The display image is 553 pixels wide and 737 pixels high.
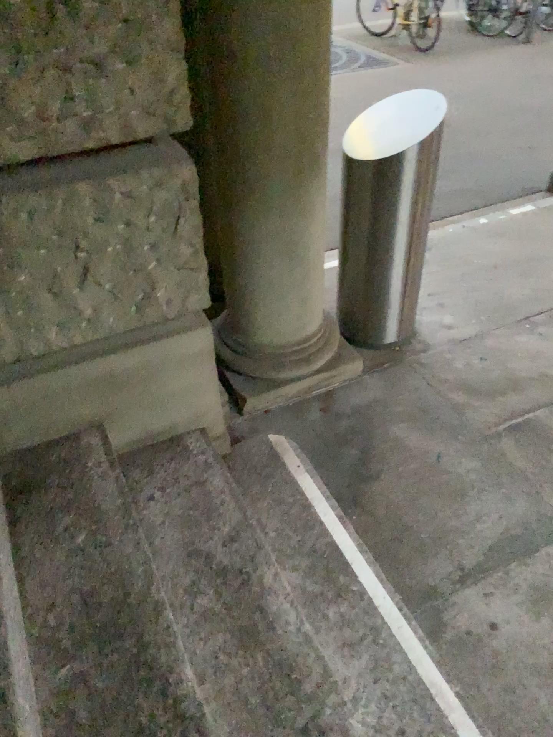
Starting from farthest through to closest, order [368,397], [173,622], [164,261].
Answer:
[368,397] > [164,261] > [173,622]

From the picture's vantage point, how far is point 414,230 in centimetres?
254

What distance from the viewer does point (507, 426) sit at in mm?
2447

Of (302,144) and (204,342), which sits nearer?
(204,342)

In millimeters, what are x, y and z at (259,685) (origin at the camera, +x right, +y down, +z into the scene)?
(-38, 760, 1428)

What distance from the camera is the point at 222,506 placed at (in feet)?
5.98

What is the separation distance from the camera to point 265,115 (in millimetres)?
1899

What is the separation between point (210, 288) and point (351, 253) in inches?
23.9

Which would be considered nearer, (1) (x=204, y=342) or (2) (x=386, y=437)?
(1) (x=204, y=342)

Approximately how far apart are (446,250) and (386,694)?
2602 millimetres

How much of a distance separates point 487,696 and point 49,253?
5.35ft

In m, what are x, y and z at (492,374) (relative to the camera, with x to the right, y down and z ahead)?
(0.96, 0.06, 2.69)

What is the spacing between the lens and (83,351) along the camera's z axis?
67.0 inches

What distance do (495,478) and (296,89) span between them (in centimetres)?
153

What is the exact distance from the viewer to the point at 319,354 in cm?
260

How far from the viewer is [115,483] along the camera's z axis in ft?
5.62

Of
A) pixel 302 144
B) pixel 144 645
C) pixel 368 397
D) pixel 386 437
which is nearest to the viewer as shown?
pixel 144 645

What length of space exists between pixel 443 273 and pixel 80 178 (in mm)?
2385

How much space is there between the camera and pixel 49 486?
1691 millimetres

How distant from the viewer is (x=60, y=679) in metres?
1.29

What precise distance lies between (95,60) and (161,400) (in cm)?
99

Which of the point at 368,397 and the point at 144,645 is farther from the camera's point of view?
the point at 368,397

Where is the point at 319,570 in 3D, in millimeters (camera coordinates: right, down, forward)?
(133, 625, 1820)
